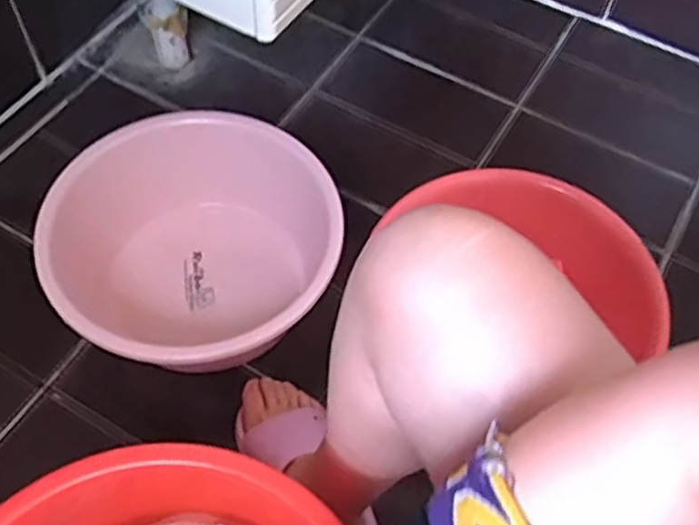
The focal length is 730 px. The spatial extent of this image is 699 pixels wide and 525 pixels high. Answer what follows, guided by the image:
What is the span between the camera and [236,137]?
3.031 ft

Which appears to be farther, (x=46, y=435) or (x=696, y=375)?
(x=46, y=435)

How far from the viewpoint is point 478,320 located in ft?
1.385

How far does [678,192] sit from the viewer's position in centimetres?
109.3

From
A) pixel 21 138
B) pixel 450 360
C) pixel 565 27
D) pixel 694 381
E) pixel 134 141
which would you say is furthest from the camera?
pixel 565 27

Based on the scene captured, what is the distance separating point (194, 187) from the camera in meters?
0.969

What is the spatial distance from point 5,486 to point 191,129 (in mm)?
468

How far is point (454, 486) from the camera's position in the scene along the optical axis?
0.353 metres

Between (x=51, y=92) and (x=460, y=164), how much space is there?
0.647m

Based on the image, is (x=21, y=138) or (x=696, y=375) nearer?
(x=696, y=375)

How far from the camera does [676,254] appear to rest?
0.987 meters

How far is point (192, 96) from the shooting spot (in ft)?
4.023

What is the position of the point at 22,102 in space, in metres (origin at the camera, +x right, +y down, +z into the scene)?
(-0.510, -0.249, 1.166)

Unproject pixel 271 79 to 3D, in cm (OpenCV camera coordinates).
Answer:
(-12.5, -29.7, 119.9)

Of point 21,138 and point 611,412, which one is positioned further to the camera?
point 21,138

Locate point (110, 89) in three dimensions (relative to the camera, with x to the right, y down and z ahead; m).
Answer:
(-0.375, -0.271, 1.167)

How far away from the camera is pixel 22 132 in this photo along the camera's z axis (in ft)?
3.714

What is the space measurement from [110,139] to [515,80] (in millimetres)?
629

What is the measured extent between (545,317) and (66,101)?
95.7 cm

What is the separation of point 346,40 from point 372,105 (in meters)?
0.120

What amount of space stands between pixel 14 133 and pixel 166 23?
0.937 feet

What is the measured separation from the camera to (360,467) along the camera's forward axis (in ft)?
2.000

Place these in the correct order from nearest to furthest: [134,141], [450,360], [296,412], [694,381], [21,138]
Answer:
[694,381], [450,360], [296,412], [134,141], [21,138]
